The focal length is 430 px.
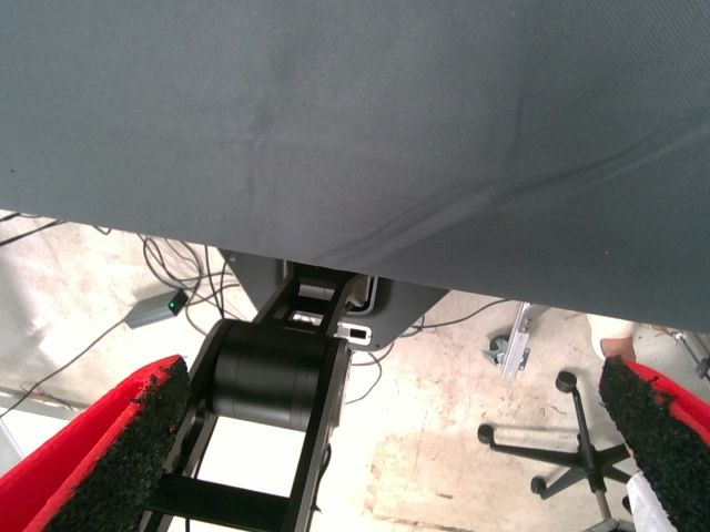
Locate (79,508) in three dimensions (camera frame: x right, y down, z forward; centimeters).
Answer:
(-4.0, 3.4, 6.1)

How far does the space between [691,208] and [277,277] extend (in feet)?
2.756

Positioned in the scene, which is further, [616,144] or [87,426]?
[616,144]

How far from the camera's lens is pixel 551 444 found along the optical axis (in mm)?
1736

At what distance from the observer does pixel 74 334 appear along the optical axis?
5.818 ft

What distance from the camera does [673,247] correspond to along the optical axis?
0.656 ft

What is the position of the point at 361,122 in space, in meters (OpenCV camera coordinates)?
(0.002, -0.066, 0.187)

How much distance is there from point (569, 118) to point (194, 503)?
1.402ft

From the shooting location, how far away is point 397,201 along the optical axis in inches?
8.11

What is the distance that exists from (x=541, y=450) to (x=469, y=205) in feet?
5.951

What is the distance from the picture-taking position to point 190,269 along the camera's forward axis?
146.3 centimetres

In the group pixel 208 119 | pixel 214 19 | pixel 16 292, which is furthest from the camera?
pixel 16 292

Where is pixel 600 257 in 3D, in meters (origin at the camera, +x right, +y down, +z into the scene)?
(0.119, -0.008, 0.208)

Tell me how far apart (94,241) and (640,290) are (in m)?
1.629

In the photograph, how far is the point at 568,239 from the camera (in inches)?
8.07

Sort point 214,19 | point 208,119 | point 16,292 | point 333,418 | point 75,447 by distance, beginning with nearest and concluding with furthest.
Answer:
point 75,447 < point 214,19 < point 208,119 < point 333,418 < point 16,292

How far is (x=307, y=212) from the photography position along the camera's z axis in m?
0.216

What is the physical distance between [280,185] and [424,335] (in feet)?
4.398

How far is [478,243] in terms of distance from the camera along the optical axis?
0.213m

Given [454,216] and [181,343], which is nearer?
[454,216]

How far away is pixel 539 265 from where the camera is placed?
21.5 centimetres

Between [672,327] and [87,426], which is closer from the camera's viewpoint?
[87,426]
